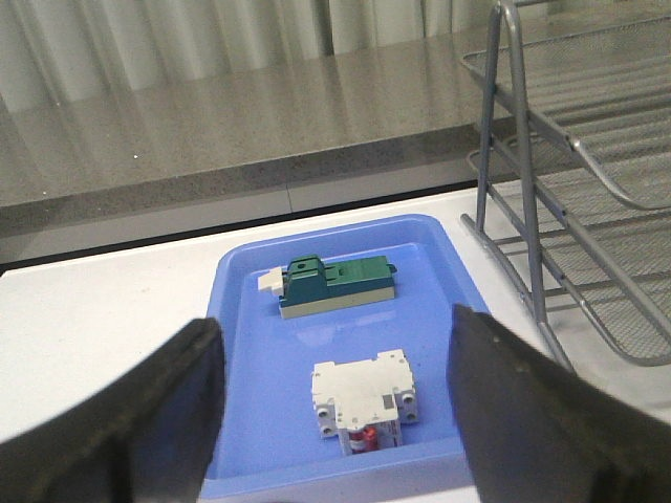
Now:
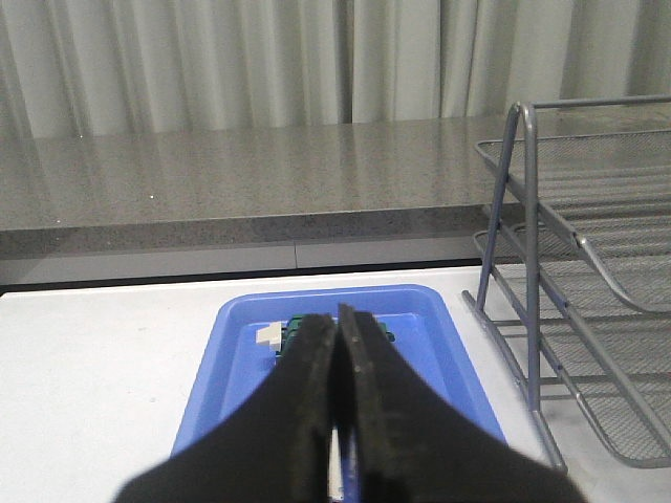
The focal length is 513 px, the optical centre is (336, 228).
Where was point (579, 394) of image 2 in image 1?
[584, 301]
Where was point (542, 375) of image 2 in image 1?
[546, 287]
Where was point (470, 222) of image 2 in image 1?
[463, 143]
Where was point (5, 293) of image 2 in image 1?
[6, 272]
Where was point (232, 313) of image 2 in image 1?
[232, 265]
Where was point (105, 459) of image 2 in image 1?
hidden
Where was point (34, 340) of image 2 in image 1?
[40, 313]
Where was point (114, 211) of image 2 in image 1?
[99, 176]
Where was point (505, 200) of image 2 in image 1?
[497, 114]
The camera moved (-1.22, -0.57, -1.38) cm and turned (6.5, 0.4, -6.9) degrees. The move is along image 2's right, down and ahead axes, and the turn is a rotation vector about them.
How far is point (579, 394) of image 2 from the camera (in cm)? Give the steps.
Match in image 1: (584, 301)
Lens distortion: small
Without the rotation = (584, 301) rotated by (-6.5, -0.4, 6.9) degrees = (572, 391)
Disparity in x = 572 − 579 = -7 px, too small to triangulate
Estimated depth ≈ 38.8 cm
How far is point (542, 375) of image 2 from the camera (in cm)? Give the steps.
Match in image 1: (546, 287)
Lens distortion: small
Without the rotation = (546, 287) rotated by (-6.5, -0.4, 6.9) degrees = (534, 372)
Disparity in x = 534 − 542 = -8 px, too small to triangulate
Estimated depth ≈ 49.5 cm
